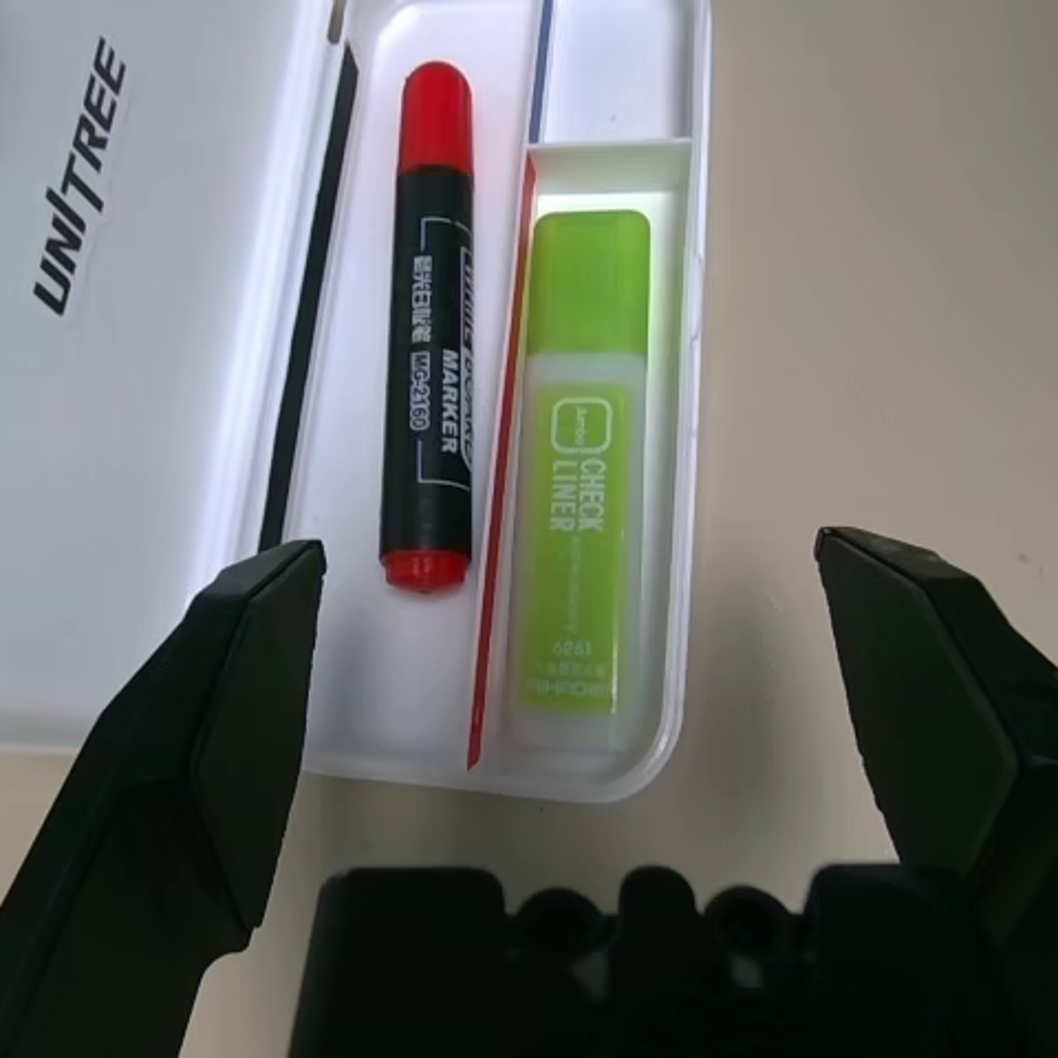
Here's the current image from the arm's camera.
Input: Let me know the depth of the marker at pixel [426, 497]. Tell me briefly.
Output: The depth is 6.7 in.
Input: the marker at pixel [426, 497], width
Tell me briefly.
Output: About 0.7 in, judging by the image.
